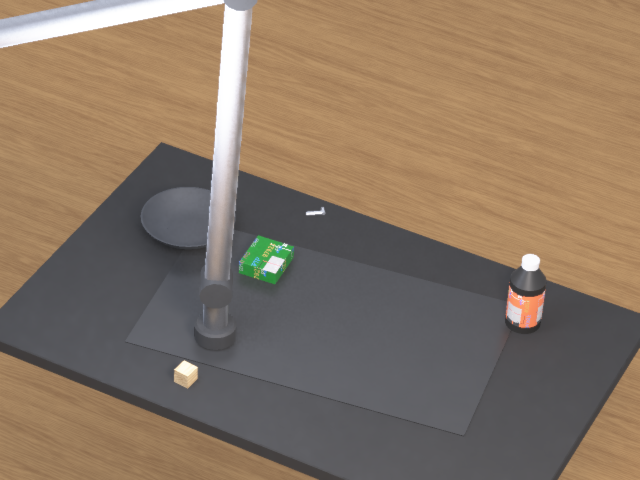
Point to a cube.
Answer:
[185,374]

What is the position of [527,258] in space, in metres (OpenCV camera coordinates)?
(0.356, 0.032, 4.033)

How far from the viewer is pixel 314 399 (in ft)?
12.961

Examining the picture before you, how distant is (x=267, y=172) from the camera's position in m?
5.901

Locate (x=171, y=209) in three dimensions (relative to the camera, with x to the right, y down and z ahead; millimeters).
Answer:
(-272, -56, 4304)

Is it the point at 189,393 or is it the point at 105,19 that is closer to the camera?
the point at 105,19

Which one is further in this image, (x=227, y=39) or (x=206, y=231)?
(x=206, y=231)

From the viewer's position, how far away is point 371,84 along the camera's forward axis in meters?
6.210

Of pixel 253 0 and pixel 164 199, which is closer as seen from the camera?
pixel 253 0

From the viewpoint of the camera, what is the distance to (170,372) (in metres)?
3.986

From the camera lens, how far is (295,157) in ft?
19.531

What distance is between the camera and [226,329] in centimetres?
402.1

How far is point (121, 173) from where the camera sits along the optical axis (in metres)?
5.872

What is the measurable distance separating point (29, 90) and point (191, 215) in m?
1.924

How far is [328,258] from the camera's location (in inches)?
166.62

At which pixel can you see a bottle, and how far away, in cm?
(526, 296), 404.3 cm

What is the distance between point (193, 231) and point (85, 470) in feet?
3.258

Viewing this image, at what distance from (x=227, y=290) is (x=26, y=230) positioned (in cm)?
182.6

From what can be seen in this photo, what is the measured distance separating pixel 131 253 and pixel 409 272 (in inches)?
19.70
